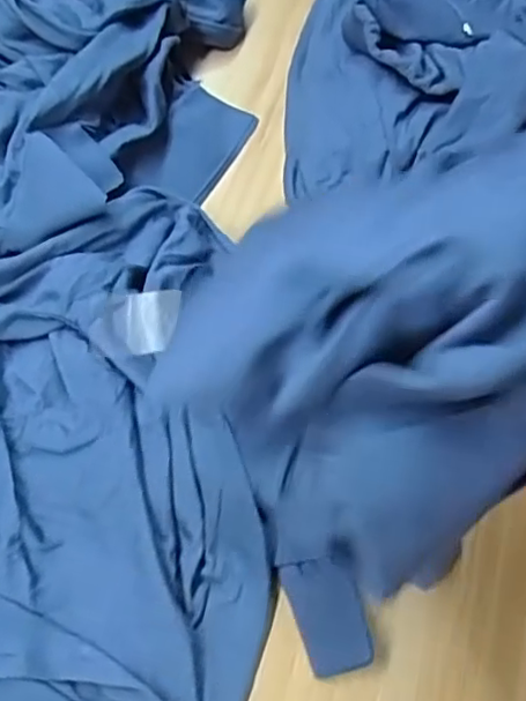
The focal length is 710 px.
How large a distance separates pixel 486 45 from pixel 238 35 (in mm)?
245

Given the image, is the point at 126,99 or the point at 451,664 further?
the point at 126,99

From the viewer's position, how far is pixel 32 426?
0.489 metres

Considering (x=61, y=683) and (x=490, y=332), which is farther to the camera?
(x=61, y=683)

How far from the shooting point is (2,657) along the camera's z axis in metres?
0.443

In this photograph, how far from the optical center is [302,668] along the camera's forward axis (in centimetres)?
49.3

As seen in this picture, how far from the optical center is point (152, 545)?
1.583 feet

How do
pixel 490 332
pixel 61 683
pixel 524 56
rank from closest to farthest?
1. pixel 490 332
2. pixel 61 683
3. pixel 524 56

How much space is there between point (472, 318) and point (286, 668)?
33.5cm

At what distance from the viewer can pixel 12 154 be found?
1.840ft

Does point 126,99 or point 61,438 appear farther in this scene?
point 126,99

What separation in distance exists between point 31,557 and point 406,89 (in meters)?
0.481

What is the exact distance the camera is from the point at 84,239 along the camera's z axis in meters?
0.546

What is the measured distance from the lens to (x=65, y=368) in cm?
50.4

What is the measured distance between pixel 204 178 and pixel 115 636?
0.389 metres

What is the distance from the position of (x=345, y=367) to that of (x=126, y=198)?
1.161 ft

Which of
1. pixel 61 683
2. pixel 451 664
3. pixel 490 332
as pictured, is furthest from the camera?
pixel 451 664

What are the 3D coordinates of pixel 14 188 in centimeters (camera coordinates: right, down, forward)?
(-20.1, -13.1, 55.6)

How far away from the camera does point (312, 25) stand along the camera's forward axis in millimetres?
711

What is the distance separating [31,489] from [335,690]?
0.247 meters

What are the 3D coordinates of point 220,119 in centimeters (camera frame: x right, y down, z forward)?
(-4.1, -22.1, 66.9)

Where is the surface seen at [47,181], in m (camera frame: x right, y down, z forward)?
(-0.172, -0.135, 0.552)

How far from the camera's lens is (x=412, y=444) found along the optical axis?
0.913 ft
